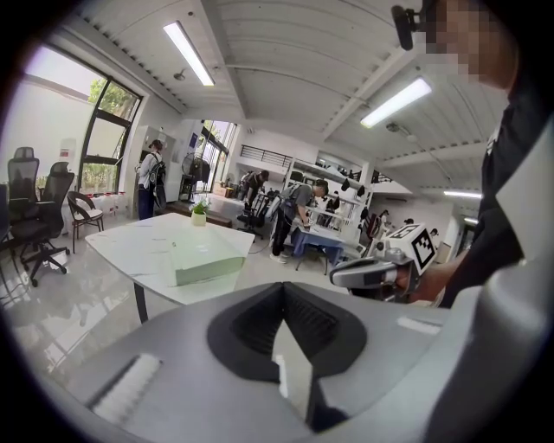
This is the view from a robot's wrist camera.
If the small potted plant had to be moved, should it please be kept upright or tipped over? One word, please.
Upright
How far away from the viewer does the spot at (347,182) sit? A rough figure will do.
2.5 meters.
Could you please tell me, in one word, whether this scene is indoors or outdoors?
Indoors
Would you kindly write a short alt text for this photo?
A fisheye view from a gripper shows a bright workspace with a white table, a small potted plant and several people working in the background.
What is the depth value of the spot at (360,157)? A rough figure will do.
2.9 meters.
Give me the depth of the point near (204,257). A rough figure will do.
0.4 meters.
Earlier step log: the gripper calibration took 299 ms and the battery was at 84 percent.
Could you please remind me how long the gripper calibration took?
The gripper calibration took 299 ms.
